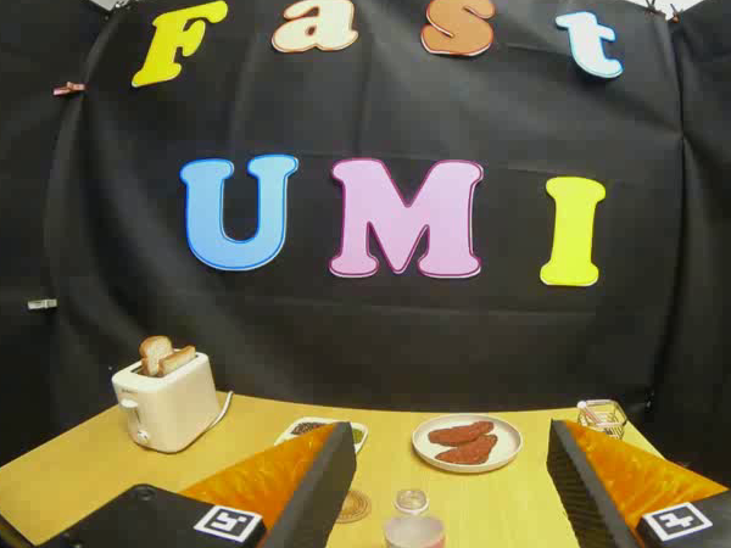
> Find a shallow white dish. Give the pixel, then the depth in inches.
(362, 430), 28.7in
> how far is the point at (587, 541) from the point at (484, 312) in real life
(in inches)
About 33.9in.
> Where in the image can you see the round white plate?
(468, 443)
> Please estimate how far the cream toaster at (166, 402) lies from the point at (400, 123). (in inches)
About 33.3in.
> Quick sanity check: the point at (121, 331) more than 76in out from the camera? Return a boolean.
False
